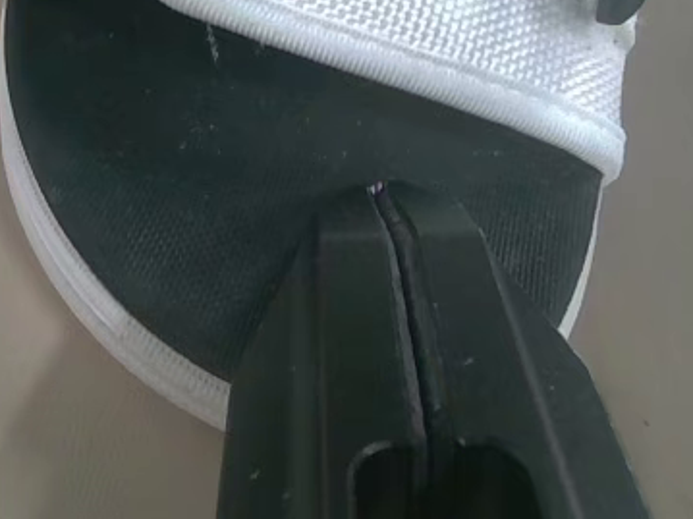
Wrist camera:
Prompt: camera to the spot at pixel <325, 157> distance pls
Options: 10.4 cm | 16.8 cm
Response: 10.4 cm

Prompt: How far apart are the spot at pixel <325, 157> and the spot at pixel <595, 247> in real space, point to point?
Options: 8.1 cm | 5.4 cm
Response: 5.4 cm

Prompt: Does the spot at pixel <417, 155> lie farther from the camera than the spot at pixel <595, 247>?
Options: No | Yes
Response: No

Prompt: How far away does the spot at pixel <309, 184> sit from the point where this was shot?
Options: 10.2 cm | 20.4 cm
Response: 10.2 cm

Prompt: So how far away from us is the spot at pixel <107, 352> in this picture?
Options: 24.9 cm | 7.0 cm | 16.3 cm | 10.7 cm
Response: 10.7 cm

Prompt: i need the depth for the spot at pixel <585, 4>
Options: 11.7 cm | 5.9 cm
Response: 11.7 cm

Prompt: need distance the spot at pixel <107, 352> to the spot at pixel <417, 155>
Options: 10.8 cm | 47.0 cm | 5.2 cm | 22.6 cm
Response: 5.2 cm

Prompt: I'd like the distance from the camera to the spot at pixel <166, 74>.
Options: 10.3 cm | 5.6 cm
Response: 10.3 cm

